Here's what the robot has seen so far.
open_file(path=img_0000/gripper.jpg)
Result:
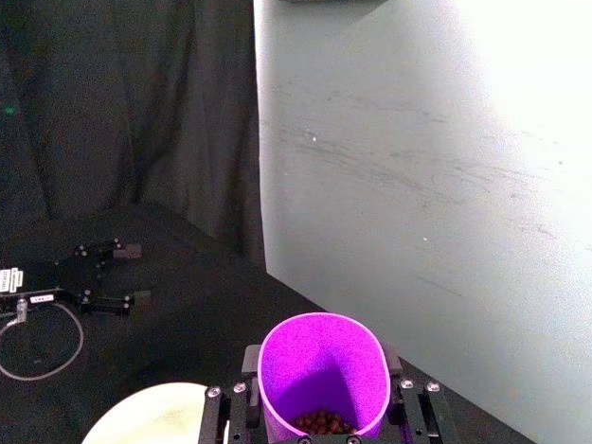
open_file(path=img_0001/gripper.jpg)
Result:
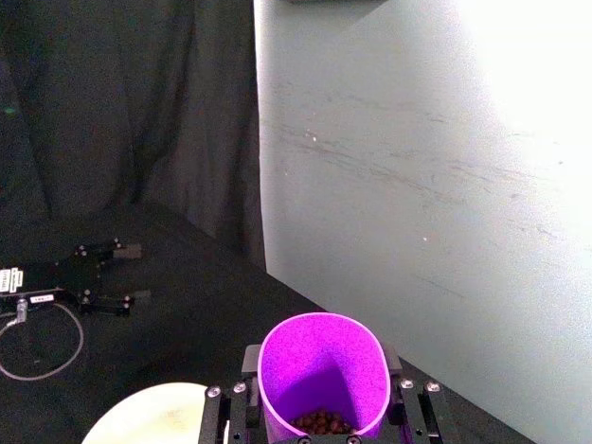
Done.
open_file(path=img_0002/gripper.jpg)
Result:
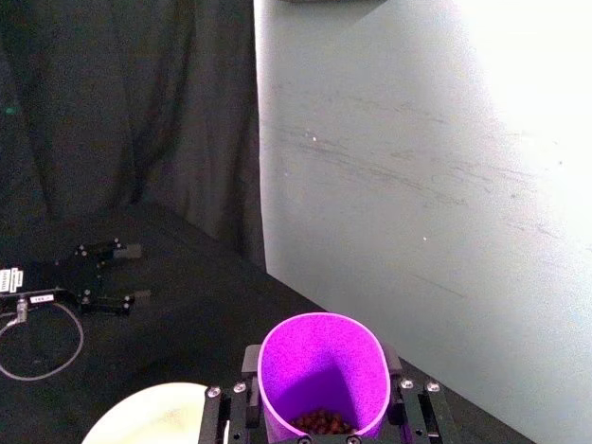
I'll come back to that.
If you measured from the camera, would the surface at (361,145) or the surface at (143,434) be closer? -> the surface at (143,434)
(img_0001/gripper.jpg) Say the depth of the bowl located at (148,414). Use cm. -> 34.4 cm
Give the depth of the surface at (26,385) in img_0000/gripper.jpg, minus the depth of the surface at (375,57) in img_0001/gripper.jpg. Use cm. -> -28.2 cm
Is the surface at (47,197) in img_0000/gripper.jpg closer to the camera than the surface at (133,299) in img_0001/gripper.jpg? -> nope
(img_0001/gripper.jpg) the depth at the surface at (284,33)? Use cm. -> 86.9 cm
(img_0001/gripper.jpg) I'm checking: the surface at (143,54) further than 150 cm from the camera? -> nope
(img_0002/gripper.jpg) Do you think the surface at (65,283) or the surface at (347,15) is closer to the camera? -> the surface at (65,283)
